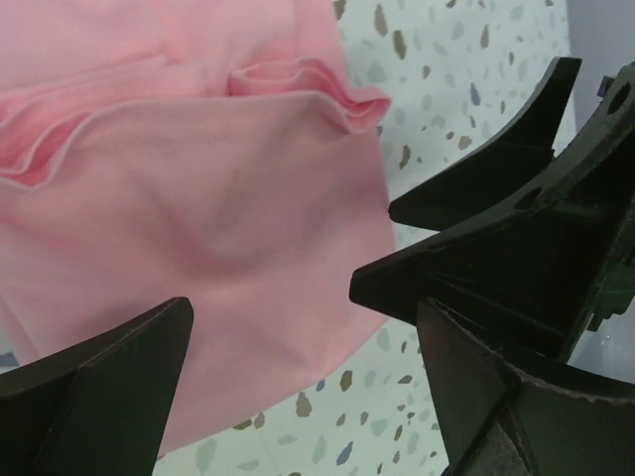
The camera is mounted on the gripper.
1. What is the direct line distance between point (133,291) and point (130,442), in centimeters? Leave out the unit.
7.9
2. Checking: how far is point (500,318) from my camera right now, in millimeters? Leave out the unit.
135
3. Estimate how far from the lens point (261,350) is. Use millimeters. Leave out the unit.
204
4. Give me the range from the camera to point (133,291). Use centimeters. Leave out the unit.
16.5
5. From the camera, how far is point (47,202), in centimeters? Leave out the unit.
14.1
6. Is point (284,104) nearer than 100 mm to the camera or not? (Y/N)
N
